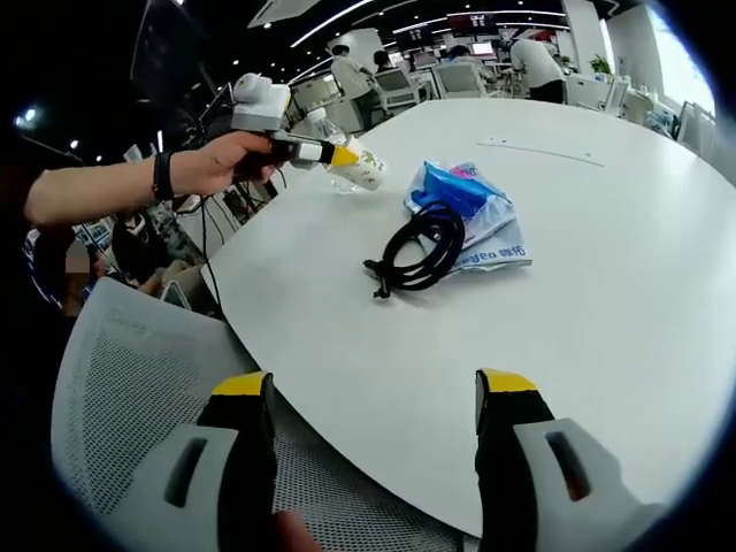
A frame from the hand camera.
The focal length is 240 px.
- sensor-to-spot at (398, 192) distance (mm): 394
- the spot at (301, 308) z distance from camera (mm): 284
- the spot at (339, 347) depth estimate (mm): 230
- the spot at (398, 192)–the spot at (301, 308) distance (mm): 246
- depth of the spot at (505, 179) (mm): 324
